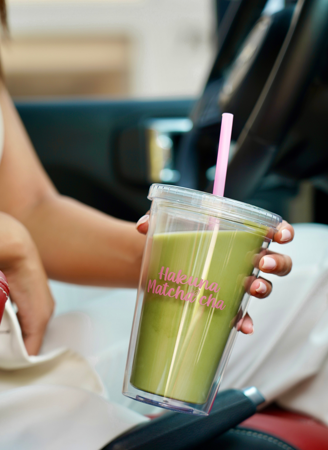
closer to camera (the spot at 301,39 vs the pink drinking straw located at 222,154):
pink drinking straw located at 222,154
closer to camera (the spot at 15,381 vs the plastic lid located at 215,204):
plastic lid located at 215,204
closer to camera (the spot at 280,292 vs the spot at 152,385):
spot at 152,385
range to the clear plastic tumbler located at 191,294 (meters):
0.447
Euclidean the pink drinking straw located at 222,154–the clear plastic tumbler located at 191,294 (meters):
0.108
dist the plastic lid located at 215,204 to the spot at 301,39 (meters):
0.243
